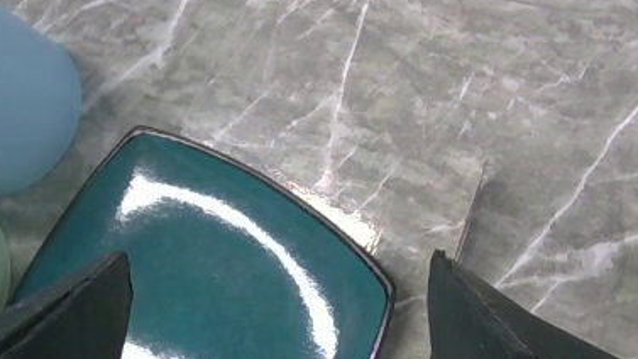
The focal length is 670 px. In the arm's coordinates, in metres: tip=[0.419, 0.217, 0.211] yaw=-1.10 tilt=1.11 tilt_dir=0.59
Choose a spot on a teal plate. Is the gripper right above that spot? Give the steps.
Teal plate: pixel (261, 310)
Going straight down, the gripper lands at: (377, 307)
Offset right in the picture: about -0.059 m
Offset up in the picture: about -0.001 m
Picture right, in the arm's axes = (cos(yaw), sin(yaw)) = (cos(-1.10), sin(-1.10)) = (0.454, -0.891)
Picture up, in the arm's axes = (-sin(yaw), cos(yaw)) = (0.891, 0.454)
Move = offset right * picture right + offset up * picture up = -0.059 * (0.454, -0.891) + (-0.001) * (0.891, 0.454) = (-0.028, 0.052) m
New position = tip + move = (0.419, 0.217) + (-0.028, 0.052) = (0.391, 0.269) m
Length of the move = sqrt((-0.028)^2 + 0.052^2) = 0.059 m
Lined up (within 0.02 m)? 0.059 >= 0.02, so no
